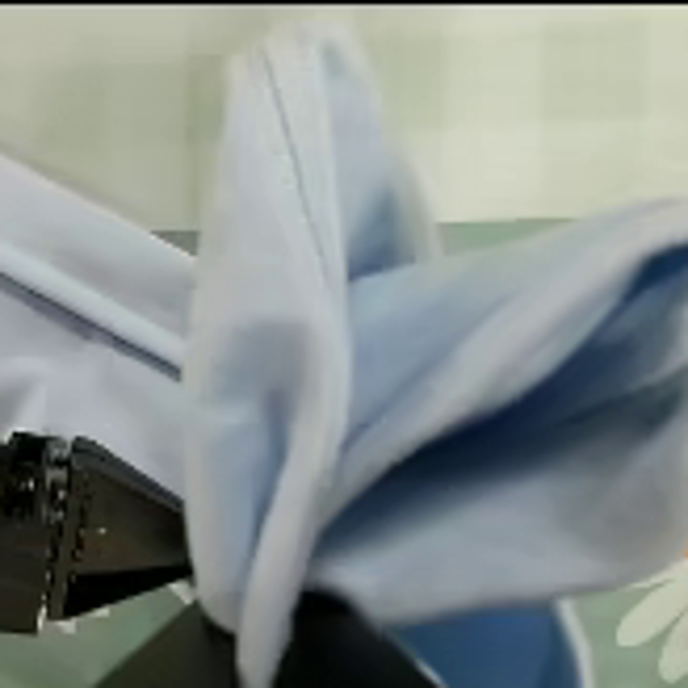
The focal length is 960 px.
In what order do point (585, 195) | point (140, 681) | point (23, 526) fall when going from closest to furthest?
point (140, 681) → point (23, 526) → point (585, 195)

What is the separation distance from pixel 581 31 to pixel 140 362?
24.2 centimetres

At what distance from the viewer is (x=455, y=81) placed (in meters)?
0.436

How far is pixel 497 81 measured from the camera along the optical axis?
0.433 m

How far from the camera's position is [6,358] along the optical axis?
0.465 metres

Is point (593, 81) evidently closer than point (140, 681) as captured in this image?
No

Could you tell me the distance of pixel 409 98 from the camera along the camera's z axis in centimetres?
44.0

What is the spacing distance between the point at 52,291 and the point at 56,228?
0.107 ft

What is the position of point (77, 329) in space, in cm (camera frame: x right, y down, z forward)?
(-13.0, -0.8, 46.2)

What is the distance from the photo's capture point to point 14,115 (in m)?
0.478

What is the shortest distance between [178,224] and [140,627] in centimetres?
19.5

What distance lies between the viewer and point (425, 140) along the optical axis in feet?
1.432

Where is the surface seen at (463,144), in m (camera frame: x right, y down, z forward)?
(0.051, -0.087, 0.433)

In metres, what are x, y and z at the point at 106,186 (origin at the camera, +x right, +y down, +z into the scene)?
(-0.115, -0.077, 0.467)

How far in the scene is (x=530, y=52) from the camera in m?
0.431

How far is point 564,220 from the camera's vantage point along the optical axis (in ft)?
1.387

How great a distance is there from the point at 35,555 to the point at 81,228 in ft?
0.681

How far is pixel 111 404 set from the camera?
453 millimetres

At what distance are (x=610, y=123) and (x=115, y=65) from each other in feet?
0.755

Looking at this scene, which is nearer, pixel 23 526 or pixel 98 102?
pixel 23 526

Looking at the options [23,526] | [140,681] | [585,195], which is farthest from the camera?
[585,195]

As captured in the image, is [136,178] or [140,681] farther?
[136,178]
